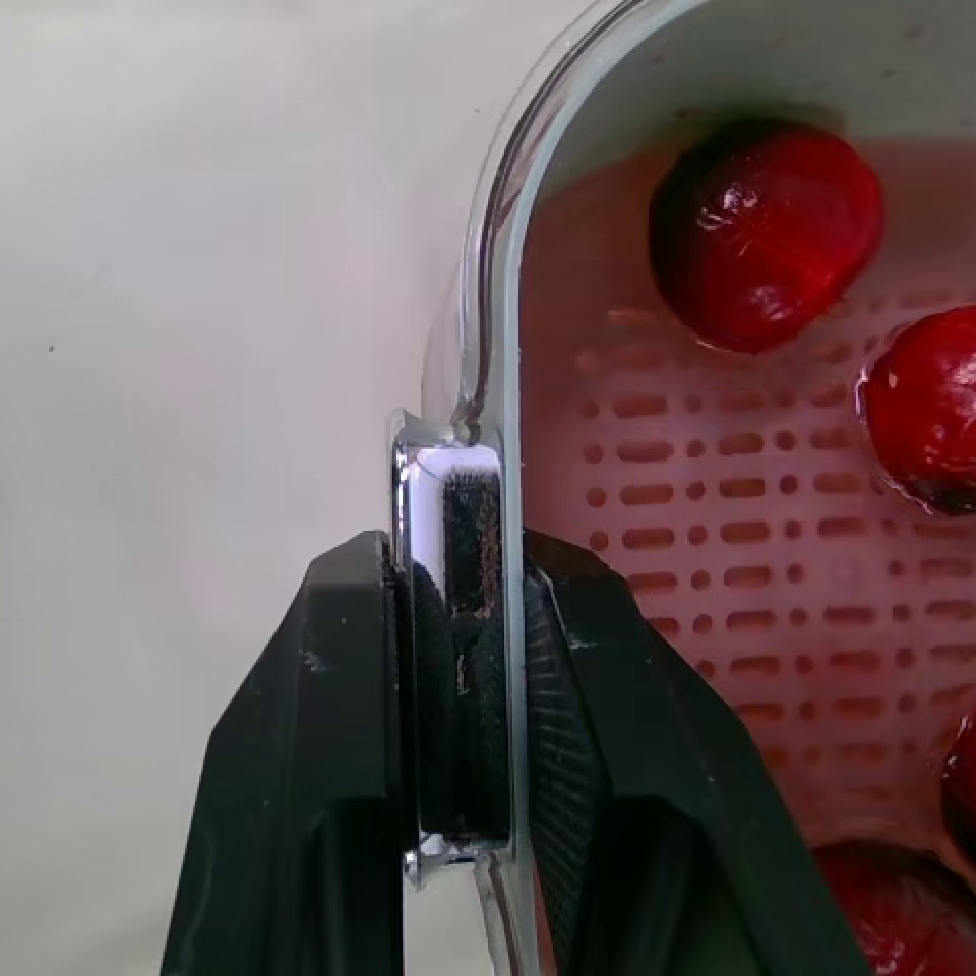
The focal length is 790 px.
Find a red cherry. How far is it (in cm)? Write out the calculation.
Position in the image: (769, 214)
Opposite edges: (686, 153), (834, 301)
Span in the image = √((834 − 686)² + (301 − 153)²) = 209 px
Real span ≈ 3.0 cm
Depth = focal length × real span ÷ span in the image = 790 × 3.0 ÷ 209 = 11.3 cm
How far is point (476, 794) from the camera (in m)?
0.074
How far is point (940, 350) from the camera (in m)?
0.114
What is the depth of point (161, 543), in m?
0.140
